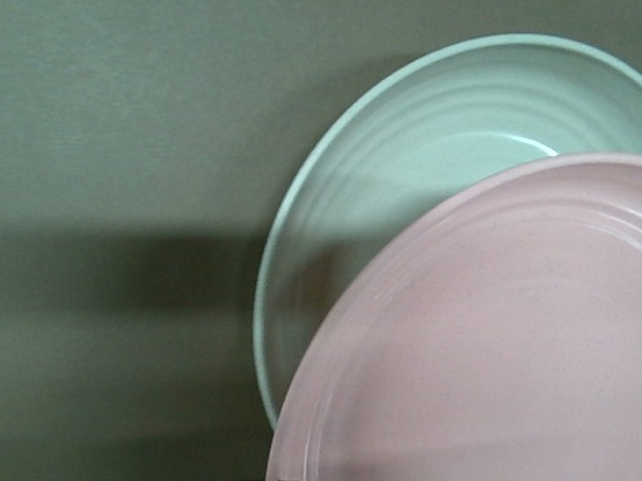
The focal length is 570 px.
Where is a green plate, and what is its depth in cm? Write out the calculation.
Location: (415, 152)
Endpoints: (256, 294), (638, 73)
Span in pixels = √((638 - 256)² + (294 - 73)²) = 441 px
Actual span ≈ 16.5 cm
Depth = focal length · actual span / span in pixels = 570 · 16.5 / 441 = 21.3 cm
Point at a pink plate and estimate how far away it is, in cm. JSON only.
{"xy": [546, 400], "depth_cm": 18.2}
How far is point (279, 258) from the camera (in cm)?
19.5
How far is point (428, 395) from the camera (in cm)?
16.9
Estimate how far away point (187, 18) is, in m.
0.182
